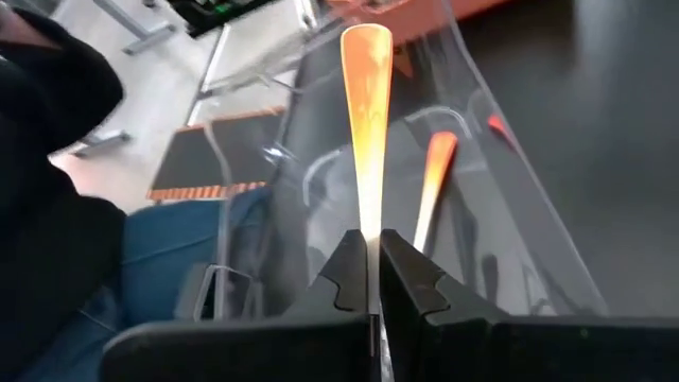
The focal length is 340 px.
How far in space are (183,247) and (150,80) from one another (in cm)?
255.6

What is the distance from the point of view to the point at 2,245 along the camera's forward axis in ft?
1.05

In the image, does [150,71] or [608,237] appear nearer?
[608,237]

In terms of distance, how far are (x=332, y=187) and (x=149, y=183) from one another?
72.86 inches

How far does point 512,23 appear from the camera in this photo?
0.27 m

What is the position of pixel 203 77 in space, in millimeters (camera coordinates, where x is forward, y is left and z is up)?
(2104, 840, 700)

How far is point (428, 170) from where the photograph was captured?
249 mm

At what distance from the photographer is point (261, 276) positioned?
0.944 ft

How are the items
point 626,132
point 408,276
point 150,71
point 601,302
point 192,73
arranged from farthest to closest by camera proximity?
point 150,71 > point 192,73 > point 626,132 > point 601,302 > point 408,276

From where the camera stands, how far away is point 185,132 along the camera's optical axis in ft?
6.25

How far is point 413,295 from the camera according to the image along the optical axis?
0.07m

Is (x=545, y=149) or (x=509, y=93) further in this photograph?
(x=509, y=93)

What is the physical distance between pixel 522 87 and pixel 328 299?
24.4 cm

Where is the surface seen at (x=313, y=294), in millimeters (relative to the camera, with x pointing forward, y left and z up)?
(64, 5, -19)

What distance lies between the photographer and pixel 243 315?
266 millimetres

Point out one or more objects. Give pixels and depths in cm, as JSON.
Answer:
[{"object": "orange-handled spoon", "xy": [365, 96], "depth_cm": 12.5}]

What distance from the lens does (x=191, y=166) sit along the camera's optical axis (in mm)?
1710

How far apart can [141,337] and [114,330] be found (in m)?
0.46
